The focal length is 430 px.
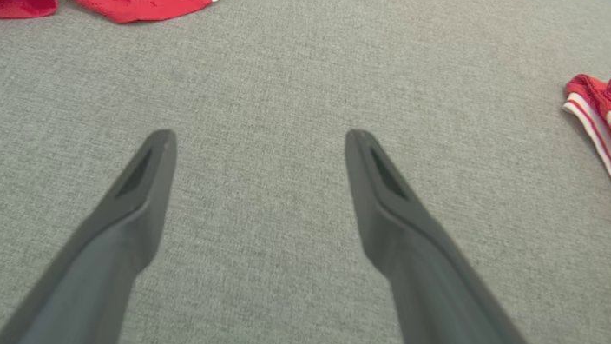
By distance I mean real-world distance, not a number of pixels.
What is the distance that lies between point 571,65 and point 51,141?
352 mm

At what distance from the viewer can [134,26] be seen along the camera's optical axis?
0.24 m

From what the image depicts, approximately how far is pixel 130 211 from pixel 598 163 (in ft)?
0.91

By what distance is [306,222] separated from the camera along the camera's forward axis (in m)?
0.20

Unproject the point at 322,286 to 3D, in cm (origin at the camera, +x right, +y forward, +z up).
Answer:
(0.7, 18.9, -4.8)

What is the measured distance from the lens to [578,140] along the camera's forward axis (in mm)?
276

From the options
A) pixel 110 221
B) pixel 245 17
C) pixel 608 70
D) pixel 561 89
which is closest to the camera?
pixel 110 221

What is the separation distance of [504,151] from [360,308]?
0.13 m

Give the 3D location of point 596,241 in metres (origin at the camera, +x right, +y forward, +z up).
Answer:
(0.146, 0.236, -0.034)

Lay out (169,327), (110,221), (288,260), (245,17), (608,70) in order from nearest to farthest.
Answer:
(110,221) → (169,327) → (288,260) → (245,17) → (608,70)

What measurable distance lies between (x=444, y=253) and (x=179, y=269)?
0.13 meters

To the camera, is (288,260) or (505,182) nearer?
(288,260)

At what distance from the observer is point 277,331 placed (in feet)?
0.58

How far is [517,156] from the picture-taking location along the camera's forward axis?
0.831 ft

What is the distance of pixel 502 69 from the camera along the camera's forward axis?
300 mm

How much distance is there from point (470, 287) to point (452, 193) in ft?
0.54

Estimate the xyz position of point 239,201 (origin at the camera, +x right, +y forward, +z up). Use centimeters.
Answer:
(-3.0, 19.5, -1.3)

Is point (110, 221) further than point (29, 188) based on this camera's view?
No

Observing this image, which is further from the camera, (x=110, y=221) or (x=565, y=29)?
(x=565, y=29)

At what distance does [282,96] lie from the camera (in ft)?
0.77

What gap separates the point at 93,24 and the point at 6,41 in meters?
0.05

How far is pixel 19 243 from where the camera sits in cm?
16.1

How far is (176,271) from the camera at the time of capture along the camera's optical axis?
0.572 feet
